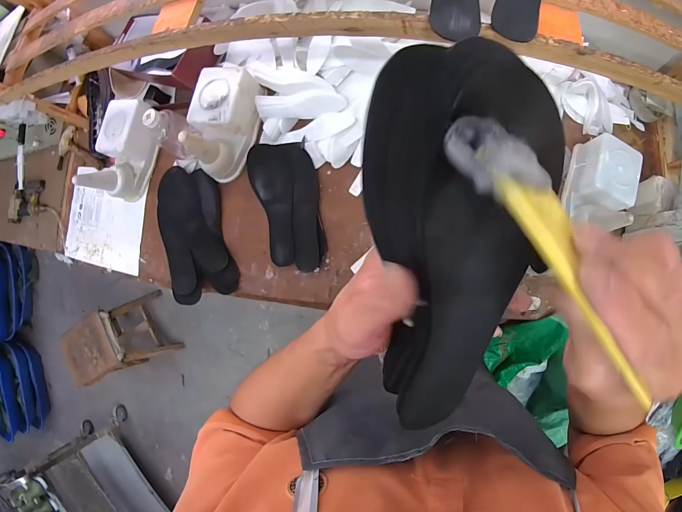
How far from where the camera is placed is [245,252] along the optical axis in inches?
26.76

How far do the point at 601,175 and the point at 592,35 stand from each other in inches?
14.01

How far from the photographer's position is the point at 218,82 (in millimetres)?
559

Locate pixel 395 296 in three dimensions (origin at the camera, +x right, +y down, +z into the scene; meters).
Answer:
(0.024, 0.018, 0.158)

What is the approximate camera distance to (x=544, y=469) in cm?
20.9

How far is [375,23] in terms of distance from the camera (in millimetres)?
306

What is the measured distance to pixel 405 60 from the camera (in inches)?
4.82

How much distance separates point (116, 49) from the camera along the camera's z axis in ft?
1.14

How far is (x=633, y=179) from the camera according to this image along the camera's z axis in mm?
454

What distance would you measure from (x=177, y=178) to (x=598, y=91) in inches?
34.05

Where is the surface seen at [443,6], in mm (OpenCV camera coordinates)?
(94, -249, 280)

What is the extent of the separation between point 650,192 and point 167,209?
3.083 ft

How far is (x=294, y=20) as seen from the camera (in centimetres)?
31.0

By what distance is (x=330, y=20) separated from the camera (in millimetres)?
306

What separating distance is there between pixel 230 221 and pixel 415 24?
0.51m

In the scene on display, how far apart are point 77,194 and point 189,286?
47.9 centimetres

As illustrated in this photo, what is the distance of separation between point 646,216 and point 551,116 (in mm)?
573

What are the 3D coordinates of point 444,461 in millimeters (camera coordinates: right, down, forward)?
(80, 171, 250)
